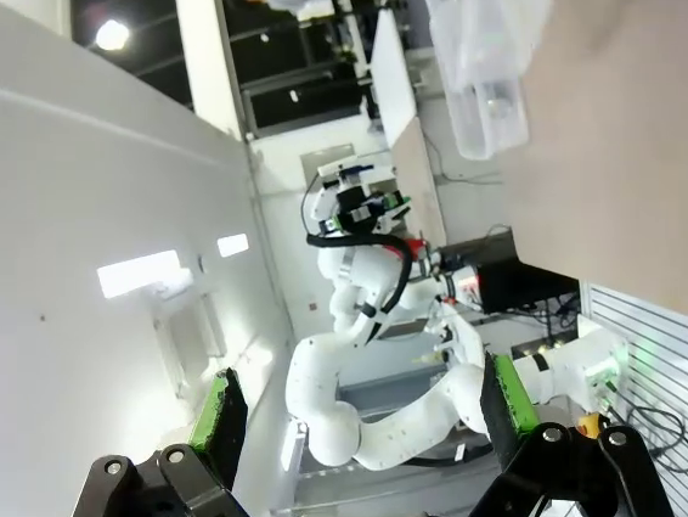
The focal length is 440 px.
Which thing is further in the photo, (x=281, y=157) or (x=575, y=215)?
(x=281, y=157)

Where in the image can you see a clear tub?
(484, 51)

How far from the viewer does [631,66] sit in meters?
0.430

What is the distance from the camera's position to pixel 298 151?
4998mm

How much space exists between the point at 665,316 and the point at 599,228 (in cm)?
24.4

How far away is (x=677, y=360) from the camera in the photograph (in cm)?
62.2

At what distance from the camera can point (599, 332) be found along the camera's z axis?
91.5 centimetres

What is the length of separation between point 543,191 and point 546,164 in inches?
2.50

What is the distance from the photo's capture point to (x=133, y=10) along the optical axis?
4088mm

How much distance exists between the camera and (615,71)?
1.536 feet

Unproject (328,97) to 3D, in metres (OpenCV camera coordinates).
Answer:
(-0.179, -1.864, 4.902)

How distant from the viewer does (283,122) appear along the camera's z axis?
4.929 metres

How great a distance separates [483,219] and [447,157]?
45.7cm

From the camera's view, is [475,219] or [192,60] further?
[192,60]

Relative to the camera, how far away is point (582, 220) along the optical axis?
67.3cm

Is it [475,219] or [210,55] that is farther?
[210,55]

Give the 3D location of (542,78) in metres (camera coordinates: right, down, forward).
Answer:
(0.350, -0.320, 0.682)

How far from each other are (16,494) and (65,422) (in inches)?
15.75
